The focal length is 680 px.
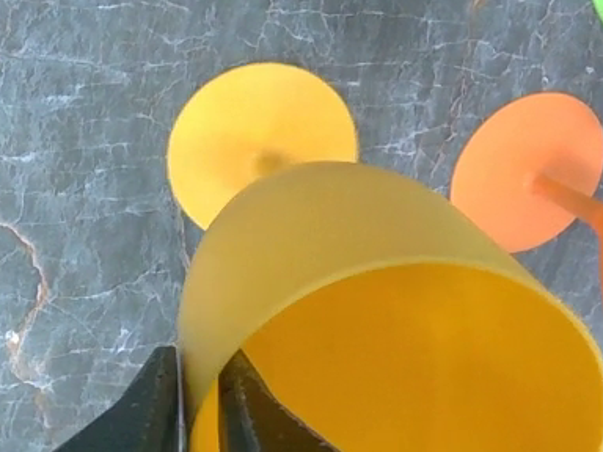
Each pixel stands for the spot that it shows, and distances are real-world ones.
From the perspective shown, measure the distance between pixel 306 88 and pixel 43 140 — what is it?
0.334 feet

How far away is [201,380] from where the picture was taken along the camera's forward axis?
0.416 ft

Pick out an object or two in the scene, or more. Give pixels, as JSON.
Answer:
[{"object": "yellow wine glass", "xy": [391, 327]}]

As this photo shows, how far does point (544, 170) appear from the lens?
32.0cm

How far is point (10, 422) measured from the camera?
0.28m

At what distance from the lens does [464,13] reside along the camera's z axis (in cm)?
27.9

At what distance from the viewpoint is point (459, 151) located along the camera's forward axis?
0.30m

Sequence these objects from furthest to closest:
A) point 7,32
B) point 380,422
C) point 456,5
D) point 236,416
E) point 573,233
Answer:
point 573,233
point 456,5
point 7,32
point 380,422
point 236,416

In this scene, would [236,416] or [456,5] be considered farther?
[456,5]

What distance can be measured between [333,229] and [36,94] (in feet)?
0.49

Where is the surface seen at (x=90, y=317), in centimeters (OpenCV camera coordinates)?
(-9.0, 3.9, 27.7)

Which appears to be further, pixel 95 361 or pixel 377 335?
pixel 95 361

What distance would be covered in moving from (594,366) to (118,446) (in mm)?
97

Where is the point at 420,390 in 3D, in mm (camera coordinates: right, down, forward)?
(30, 43, 179)

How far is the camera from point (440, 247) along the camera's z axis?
0.13 m

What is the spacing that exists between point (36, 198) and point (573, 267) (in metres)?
0.26

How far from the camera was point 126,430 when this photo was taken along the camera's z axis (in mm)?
90

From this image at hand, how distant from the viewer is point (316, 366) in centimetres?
18.6
